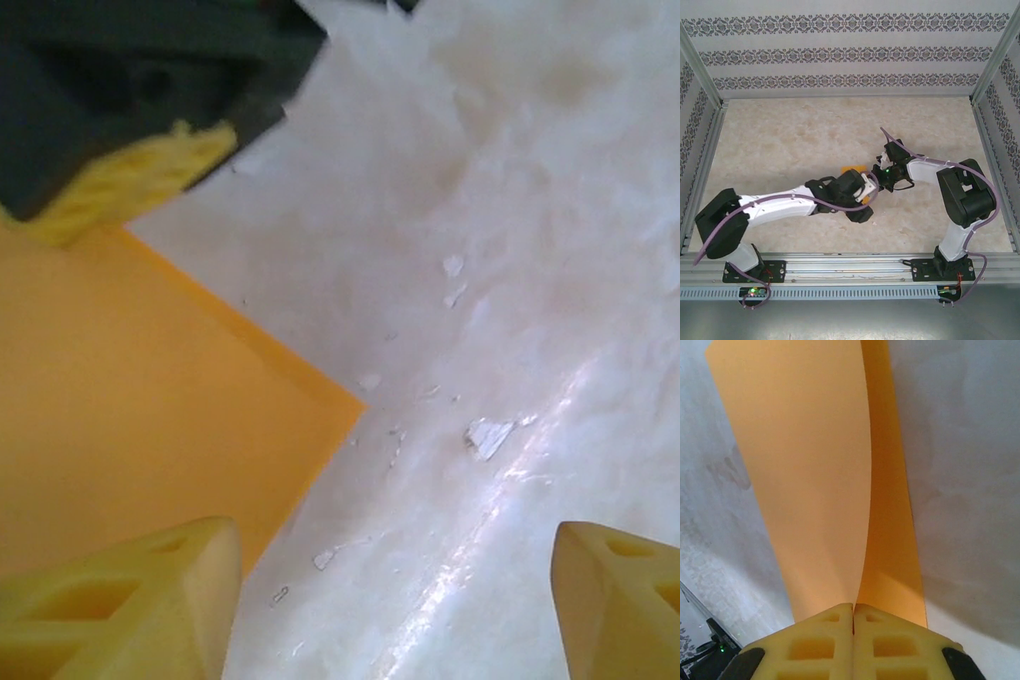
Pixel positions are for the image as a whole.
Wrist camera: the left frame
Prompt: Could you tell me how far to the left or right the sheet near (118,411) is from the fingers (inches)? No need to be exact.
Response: left: 3 in

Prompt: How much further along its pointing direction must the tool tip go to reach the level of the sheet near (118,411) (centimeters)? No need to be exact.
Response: approximately 7 cm

